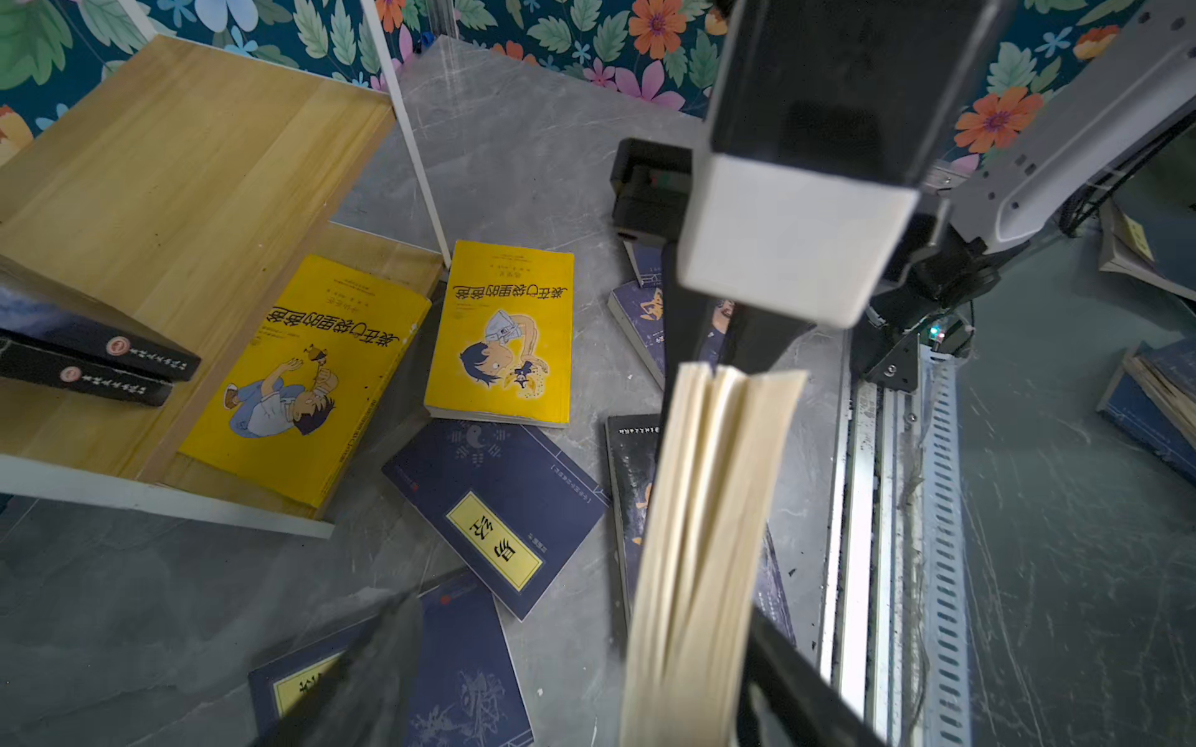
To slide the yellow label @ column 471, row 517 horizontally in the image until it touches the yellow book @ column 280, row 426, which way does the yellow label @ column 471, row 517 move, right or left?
left

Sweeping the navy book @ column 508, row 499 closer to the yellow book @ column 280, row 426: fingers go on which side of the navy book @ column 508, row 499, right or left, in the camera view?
right

